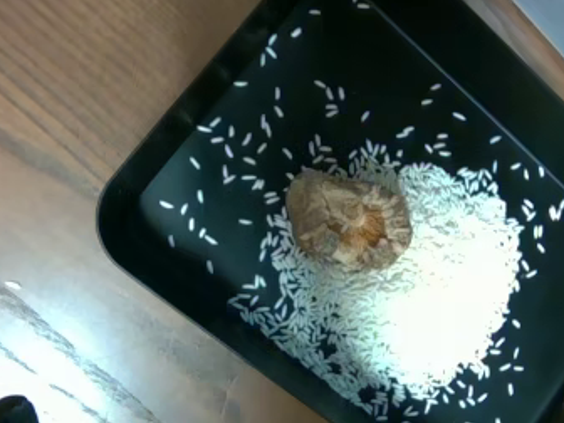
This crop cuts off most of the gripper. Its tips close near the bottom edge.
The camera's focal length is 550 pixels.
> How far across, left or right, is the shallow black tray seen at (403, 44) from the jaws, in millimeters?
right 55mm
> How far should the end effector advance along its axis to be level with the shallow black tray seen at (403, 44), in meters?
0.224m
